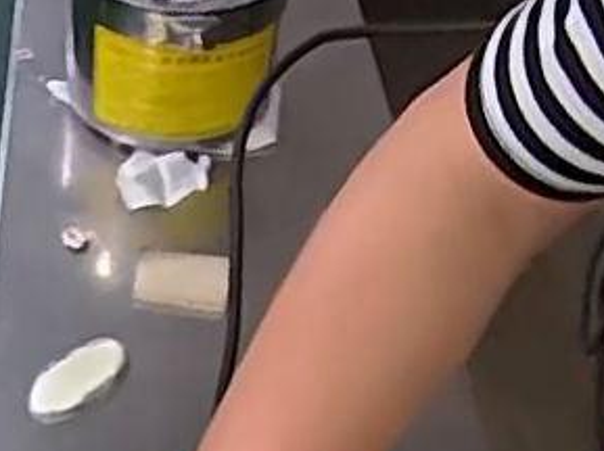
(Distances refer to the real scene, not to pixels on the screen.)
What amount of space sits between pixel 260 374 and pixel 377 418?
39 mm

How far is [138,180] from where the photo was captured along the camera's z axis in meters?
0.707

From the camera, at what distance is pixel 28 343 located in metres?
0.614

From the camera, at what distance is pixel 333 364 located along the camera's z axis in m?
0.356

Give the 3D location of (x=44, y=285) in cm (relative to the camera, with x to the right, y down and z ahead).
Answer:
(-14.4, 3.3, 65.0)

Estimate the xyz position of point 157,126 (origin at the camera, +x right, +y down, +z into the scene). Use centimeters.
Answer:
(-9.0, -6.2, 72.5)

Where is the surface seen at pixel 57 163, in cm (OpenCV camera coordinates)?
(-15.5, -3.9, 73.4)

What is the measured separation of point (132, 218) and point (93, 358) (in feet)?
0.361

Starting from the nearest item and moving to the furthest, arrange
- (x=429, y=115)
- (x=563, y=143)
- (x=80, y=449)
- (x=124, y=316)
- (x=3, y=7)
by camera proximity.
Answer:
(x=563, y=143) < (x=429, y=115) < (x=80, y=449) < (x=124, y=316) < (x=3, y=7)

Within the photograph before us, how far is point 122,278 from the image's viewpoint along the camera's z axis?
0.664 m

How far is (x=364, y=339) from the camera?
0.357 metres

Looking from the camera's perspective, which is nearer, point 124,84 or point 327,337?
point 327,337

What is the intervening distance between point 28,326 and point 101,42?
177 millimetres

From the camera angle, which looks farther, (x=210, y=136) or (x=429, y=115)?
(x=210, y=136)

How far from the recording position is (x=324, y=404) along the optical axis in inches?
13.97

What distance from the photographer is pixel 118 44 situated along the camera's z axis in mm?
691

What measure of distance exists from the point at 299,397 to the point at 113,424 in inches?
10.37

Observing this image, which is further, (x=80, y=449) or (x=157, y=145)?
(x=157, y=145)

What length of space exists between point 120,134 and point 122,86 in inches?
1.78

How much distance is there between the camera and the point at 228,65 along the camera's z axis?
0.703 metres

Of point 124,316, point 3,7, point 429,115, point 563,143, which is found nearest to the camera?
point 563,143

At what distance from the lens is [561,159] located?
0.341 metres

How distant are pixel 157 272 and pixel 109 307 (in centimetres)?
3.8
